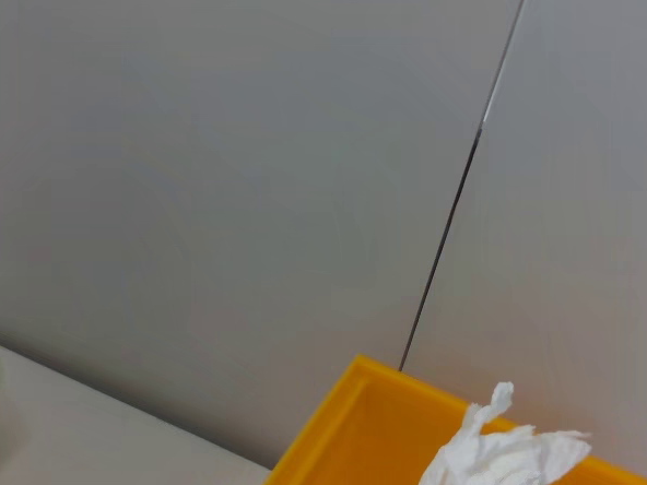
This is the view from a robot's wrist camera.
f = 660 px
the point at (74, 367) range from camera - 45 cm
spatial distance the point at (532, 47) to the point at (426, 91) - 5 cm
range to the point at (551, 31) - 27 cm
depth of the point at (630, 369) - 30 cm
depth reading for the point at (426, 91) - 30 cm
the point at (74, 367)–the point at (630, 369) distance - 34 cm
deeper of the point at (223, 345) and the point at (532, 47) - the point at (223, 345)
